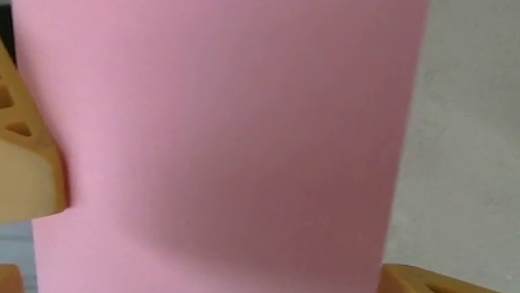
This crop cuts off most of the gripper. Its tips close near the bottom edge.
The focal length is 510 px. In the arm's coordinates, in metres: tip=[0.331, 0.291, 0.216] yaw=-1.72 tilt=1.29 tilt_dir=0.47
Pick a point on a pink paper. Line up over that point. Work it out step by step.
Pink paper: at (153, 48)
Where the gripper would land: (225, 287)
Offset right in the picture ≈ 0.018 m (measured in the arm's xy plane; from this camera angle, the point appears left of the landing spot)
Offset up in the picture ≈ 0.037 m
Picture right, in the arm's axes = (cos(yaw), sin(yaw)) = (cos(-1.72), sin(-1.72)) = (-0.149, -0.989)
Picture up, in the arm's axes = (-sin(yaw), cos(yaw)) = (0.989, -0.149)
Move = offset right × picture right + offset up × picture up = 0.018 × (-0.149, -0.989) + 0.037 × (0.989, -0.149) = (0.034, -0.023) m
New position = tip + move = (0.331, 0.291) + (0.034, -0.023) = (0.365, 0.268) m
Length of the move = √(0.034² + (-0.023)²) = 0.041 m
Already lined up (within 0.02 m)? 0.041 ≥ 0.02, so no
